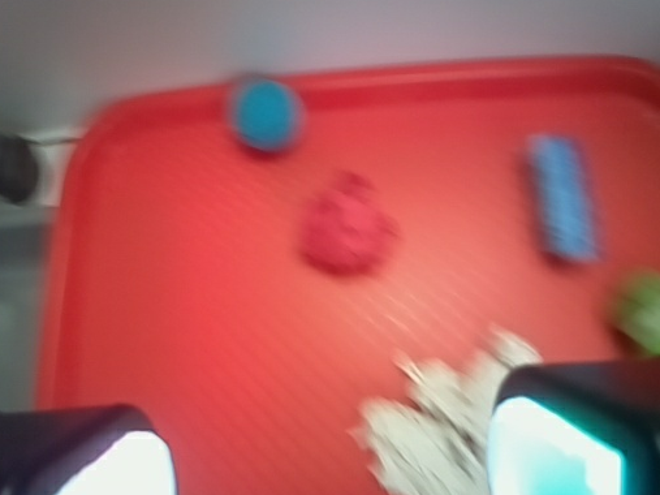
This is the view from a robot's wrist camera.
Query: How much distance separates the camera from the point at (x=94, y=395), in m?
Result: Maybe 0.263 metres.
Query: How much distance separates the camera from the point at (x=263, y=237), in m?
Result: Maybe 0.284 metres.
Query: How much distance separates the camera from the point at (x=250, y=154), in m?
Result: Maybe 0.300 metres.
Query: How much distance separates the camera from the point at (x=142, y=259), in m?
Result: Maybe 0.286 metres.
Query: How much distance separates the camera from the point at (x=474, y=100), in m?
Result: Maybe 0.301 metres.
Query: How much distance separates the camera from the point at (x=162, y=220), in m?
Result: Maybe 0.292 metres.
